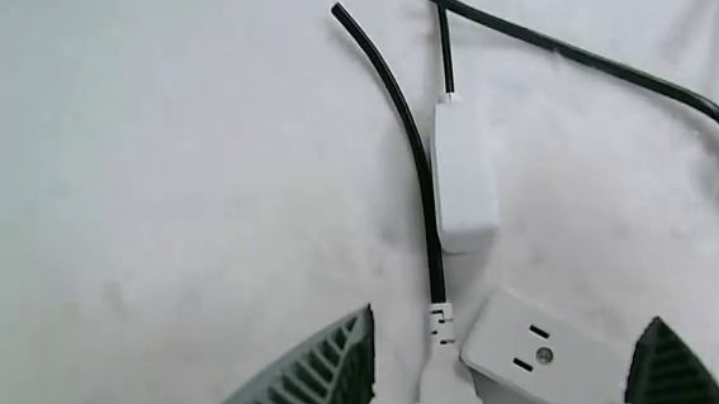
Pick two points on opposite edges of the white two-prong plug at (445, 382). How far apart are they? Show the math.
Real span ≈ 1.8 cm
Edge pixels: (418, 392), (470, 375)
Span in the image = √((470 - 418)² + (392 - 375)²) = 55 px
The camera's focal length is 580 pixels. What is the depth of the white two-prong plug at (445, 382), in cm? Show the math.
Distance from the camera = focal length × real span / span in the image = 580 × 1.8 / 55 = 19.0 cm
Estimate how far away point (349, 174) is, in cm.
20.3
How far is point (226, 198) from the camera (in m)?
0.20
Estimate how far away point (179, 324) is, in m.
0.20
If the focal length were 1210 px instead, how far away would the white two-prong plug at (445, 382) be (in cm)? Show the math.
Distance from the camera = focal length × real span / span in the image = 1210 × 1.8 / 55 = 39.6 cm
